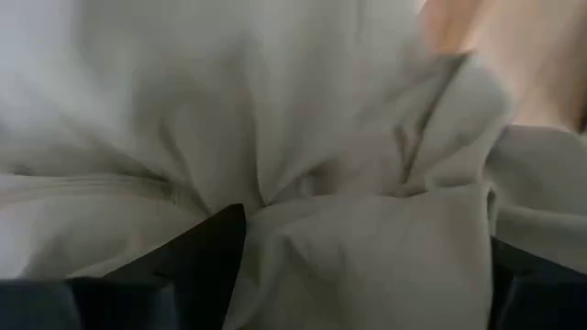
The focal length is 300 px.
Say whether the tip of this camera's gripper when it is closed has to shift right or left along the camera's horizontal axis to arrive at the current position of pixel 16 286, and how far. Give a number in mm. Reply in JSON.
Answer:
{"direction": "left", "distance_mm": 43}

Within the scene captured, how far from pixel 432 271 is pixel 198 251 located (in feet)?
0.212

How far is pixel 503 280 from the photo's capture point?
0.060 meters

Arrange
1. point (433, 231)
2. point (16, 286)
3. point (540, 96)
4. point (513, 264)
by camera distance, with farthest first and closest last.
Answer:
1. point (540, 96)
2. point (433, 231)
3. point (513, 264)
4. point (16, 286)

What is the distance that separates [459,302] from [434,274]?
11 mm

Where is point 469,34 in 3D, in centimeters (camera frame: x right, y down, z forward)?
(11.2, -8.6, 19.3)

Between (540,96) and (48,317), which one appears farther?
(540,96)

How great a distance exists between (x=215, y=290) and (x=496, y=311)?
66 millimetres

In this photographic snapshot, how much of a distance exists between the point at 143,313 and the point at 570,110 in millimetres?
294

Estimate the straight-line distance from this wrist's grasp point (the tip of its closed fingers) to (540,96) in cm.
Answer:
20.8

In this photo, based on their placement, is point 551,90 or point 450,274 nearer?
point 450,274

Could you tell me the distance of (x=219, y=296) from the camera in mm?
81

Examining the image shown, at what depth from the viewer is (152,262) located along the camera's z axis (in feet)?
0.209

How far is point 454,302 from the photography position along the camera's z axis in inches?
3.00

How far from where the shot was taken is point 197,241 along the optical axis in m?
0.074

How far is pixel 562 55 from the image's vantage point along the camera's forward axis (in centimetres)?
21.5

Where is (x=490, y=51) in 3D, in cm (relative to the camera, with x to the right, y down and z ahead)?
(12.9, -7.6, 19.7)

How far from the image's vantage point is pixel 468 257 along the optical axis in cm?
7.1

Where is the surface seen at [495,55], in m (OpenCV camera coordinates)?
(0.133, -0.074, 0.199)

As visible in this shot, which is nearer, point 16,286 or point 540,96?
point 16,286

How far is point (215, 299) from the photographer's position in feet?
0.260

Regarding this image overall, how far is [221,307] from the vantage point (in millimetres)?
84

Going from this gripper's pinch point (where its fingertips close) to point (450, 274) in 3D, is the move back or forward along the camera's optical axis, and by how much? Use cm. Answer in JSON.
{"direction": "back", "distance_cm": 3.2}

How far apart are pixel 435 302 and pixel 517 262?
2.7 centimetres

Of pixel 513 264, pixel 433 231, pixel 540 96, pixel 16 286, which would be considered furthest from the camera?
pixel 540 96

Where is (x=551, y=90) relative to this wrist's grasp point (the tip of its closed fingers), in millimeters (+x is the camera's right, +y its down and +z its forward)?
(175, -74, 107)
